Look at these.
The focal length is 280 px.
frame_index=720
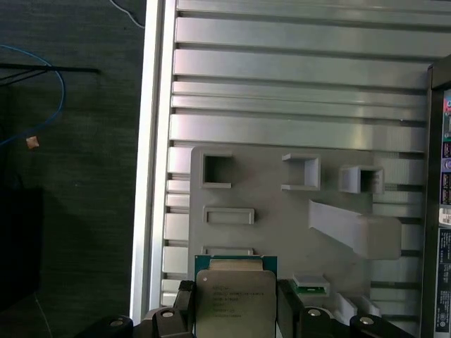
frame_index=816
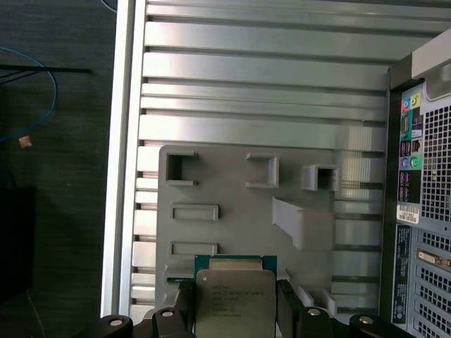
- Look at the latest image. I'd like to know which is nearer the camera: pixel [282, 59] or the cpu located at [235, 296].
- The cpu located at [235, 296].
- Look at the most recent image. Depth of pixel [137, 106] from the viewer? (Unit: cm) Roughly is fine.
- 35 centimeters.
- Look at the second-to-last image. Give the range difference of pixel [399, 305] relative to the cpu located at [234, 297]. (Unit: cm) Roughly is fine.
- 19 centimeters.
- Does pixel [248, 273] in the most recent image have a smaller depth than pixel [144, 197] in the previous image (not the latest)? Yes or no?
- Yes.
